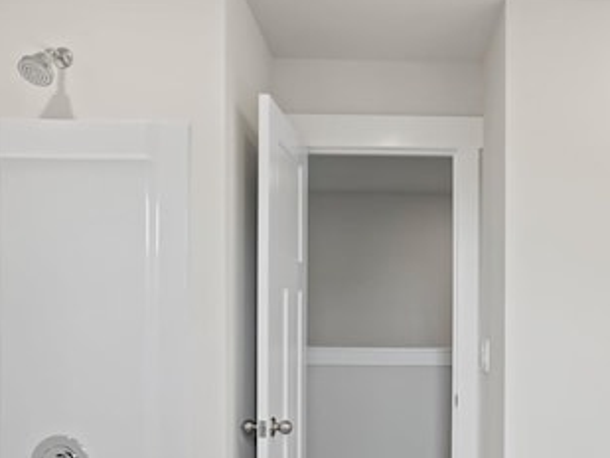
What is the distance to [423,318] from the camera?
194 inches

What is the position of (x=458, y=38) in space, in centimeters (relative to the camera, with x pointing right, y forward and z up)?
(64, 303, 77)

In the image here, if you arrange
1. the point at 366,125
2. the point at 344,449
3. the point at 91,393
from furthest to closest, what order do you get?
the point at 344,449 > the point at 366,125 > the point at 91,393

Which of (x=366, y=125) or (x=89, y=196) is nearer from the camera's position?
(x=89, y=196)

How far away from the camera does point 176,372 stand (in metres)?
2.36

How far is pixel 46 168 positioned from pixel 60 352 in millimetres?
576

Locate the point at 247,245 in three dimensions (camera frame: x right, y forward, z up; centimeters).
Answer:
(-20, 277, -7)

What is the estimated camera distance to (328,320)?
496cm

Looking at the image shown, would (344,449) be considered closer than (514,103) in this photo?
No

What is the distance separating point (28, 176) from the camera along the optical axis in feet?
8.05

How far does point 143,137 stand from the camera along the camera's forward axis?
2.42 m

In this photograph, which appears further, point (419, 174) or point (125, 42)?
point (419, 174)

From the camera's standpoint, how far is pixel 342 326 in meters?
4.95

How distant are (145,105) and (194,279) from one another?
1.90 feet

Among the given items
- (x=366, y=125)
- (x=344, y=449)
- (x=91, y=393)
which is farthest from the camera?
(x=344, y=449)

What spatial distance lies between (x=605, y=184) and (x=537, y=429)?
894mm

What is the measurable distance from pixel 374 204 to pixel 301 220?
6.45ft

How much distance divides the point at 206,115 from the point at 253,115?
450 millimetres

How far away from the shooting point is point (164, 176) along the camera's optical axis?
242 cm

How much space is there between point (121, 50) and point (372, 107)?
1.20 metres

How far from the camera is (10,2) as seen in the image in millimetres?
2570

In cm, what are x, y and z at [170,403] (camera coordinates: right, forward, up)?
(-42, 236, -56)

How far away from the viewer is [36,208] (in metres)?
2.45
